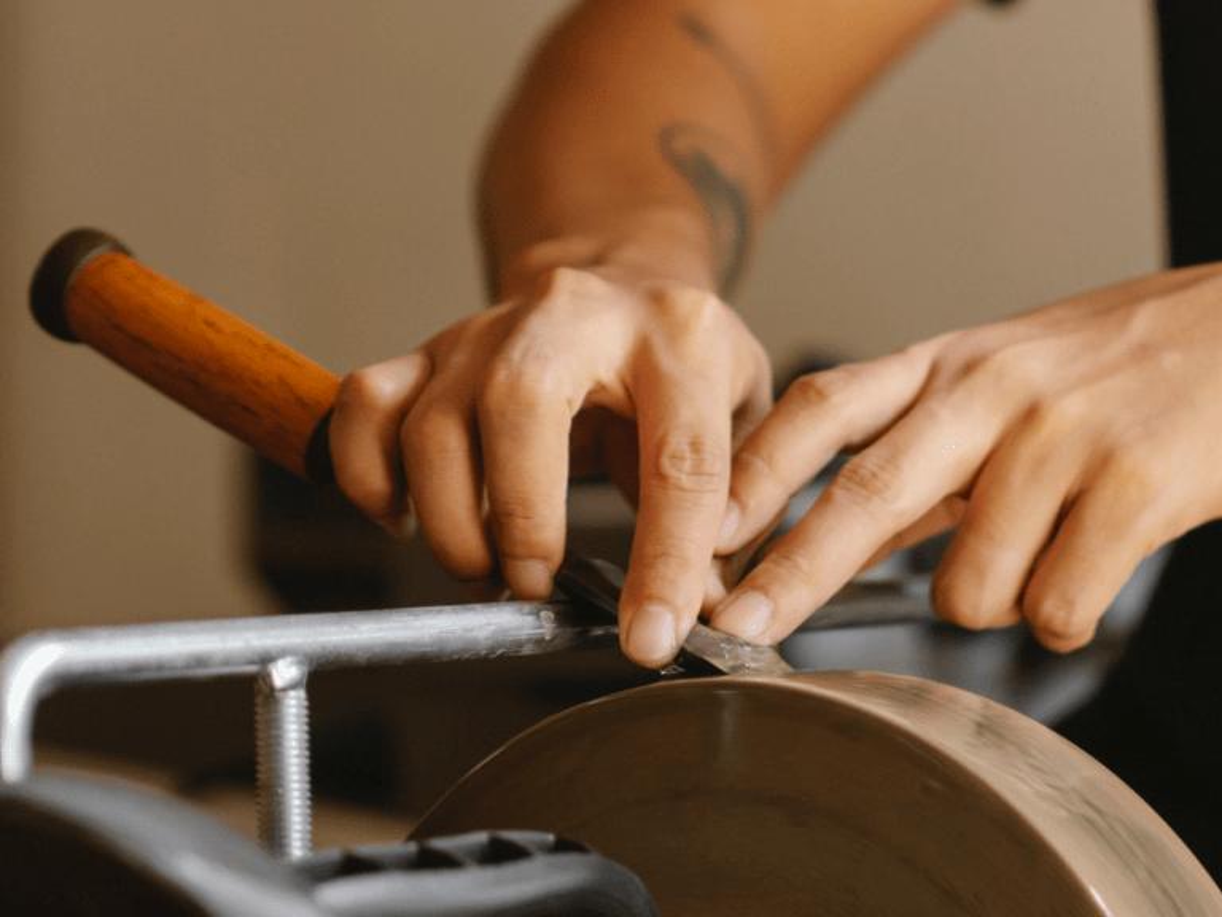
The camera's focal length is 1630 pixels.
> Looking at the grinding wheel near [832, 803], how wide is it? Use centimeters. Tell me briefly.
Probably around 5.6 cm.
> i need the depth for the grinding wheel near [832, 803]
Use centimeters. Tell me briefly.
It's 37.2 cm away.
